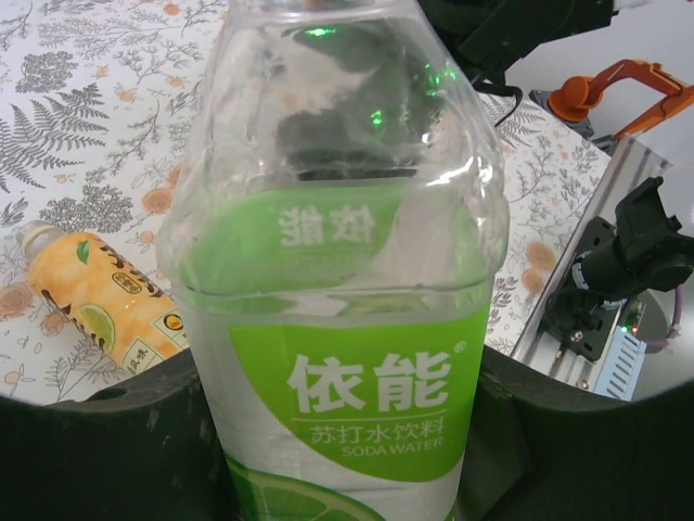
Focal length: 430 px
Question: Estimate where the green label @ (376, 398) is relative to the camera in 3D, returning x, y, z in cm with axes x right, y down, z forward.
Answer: (0.6, 2.3, 7.0)

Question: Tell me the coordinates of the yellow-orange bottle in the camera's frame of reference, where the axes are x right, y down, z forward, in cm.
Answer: (-19.2, 1.2, 30.8)

